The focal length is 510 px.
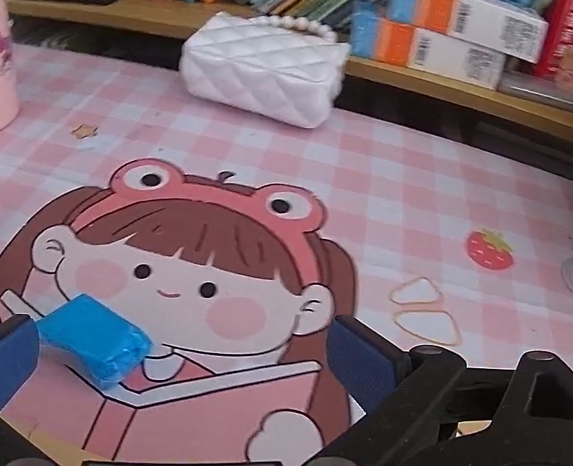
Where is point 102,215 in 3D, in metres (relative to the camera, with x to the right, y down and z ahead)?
(-0.110, -0.010, 0.296)

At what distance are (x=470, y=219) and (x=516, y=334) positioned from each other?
0.102 meters

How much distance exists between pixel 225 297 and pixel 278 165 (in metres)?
0.131

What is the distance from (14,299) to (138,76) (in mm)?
272

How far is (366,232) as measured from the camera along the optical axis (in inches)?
12.84

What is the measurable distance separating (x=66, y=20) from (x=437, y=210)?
0.427 m

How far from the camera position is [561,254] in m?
0.344

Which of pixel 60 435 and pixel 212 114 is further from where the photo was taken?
pixel 212 114

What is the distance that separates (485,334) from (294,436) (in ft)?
0.429

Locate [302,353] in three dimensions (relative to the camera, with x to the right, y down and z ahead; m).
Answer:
(0.009, 0.059, 0.248)

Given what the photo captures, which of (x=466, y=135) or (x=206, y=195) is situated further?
(x=466, y=135)

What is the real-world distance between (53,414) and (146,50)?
1.287 feet

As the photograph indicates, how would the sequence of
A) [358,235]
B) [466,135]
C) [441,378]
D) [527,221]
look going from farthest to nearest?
1. [466,135]
2. [527,221]
3. [358,235]
4. [441,378]

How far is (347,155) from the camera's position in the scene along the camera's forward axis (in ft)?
1.279

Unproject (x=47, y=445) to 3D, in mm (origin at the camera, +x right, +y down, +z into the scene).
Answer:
(-95, 91, 184)

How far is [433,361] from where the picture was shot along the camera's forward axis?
0.310ft

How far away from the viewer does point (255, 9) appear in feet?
1.670

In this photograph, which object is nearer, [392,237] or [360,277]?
[360,277]

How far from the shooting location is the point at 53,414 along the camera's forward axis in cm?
19.6

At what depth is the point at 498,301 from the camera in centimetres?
29.7

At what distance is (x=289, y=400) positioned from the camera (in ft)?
0.744

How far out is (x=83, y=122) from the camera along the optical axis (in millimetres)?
369

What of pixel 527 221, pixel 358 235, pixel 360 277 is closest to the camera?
pixel 360 277
